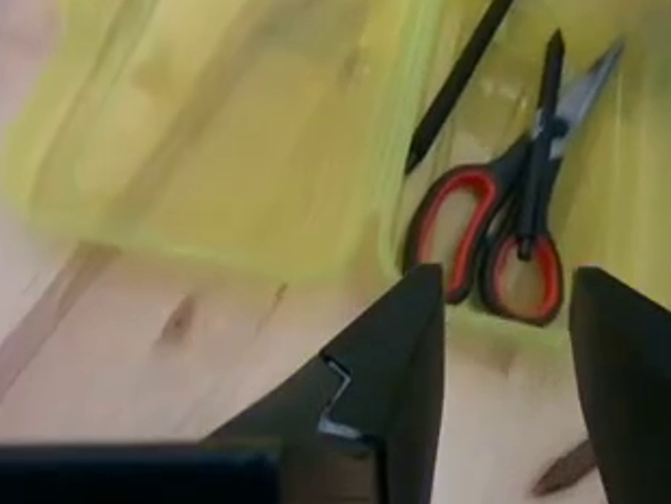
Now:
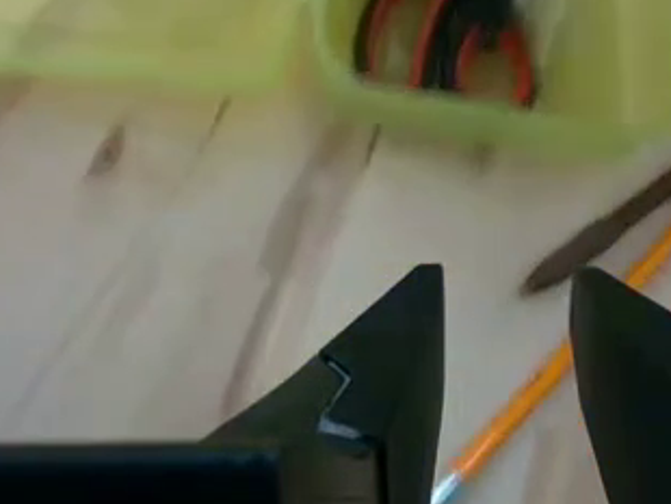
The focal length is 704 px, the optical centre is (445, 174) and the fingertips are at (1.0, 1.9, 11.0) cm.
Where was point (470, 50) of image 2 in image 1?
[506, 258]
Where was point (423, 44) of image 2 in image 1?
[464, 249]
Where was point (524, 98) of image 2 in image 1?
[550, 310]
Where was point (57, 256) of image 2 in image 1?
[122, 417]
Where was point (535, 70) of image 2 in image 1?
[562, 283]
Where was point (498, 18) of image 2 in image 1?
[533, 230]
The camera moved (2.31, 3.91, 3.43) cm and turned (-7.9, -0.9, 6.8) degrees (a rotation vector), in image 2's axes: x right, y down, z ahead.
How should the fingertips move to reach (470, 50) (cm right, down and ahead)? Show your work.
Same point in image 1: (506, 258)
Lens distortion: small
With the camera's turn undone = (506, 258) rotated by (7.9, 0.9, -6.8) degrees = (520, 152)
Parallax in y = 152 − 50 = 102 px
Pixels from centre = 152 − 174 = -22 px
Depth = (focal length × move down − pixels from centre × move ahead) / parallax = (704 × 3.91 − (-22) × 3.43) / 102 = (2752.64 − (-75.46)) / 102 = 2828.1 / 102 = 27.7 cm
Right of the camera = (x − centre x) × depth / focal length = (470 − 445) × 27.7 / 704 = 1.0 cm
Down from the camera = (y − centre y) × depth / focal length = (50 − 174) × 27.7 / 704 = -4.9 cm
From the fingertips = (right, down, depth) − fingertips = (1.0, -4.9, 27.7) − (1.0, 1.9, 11.0) = (0.0, -6.8, 16.7) cm
Would closing now pinch that exact spot? no
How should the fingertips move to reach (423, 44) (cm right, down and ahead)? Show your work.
Same point in image 1: (464, 249)
Lens distortion: small
With the camera's turn undone = (464, 249) rotated by (7.9, 0.9, -6.8) degrees = (478, 148)
Parallax in y = 148 − 44 = 104 px
Pixels from centre = 148 − 174 = -26 px
Depth = (focal length × move down − pixels from centre × move ahead) / parallax = (704 × 3.91 − (-26) × 3.43) / 104 = (2752.64 − (-89.18)) / 104 = 2841.82 / 104 = 27.3 cm
Right of the camera = (x − centre x) × depth / focal length = (423 − 445) × 27.3 / 704 = -0.9 cm
Down from the camera = (y − centre y) × depth / focal length = (44 − 174) × 27.3 / 704 = -5.0 cm
From the fingertips = (right, down, depth) − fingertips = (-0.9, -5.0, 27.3) − (1.0, 1.9, 11.0) = (-1.9, -6.9, 16.3) cm
Would closing now pinch that exact spot? no
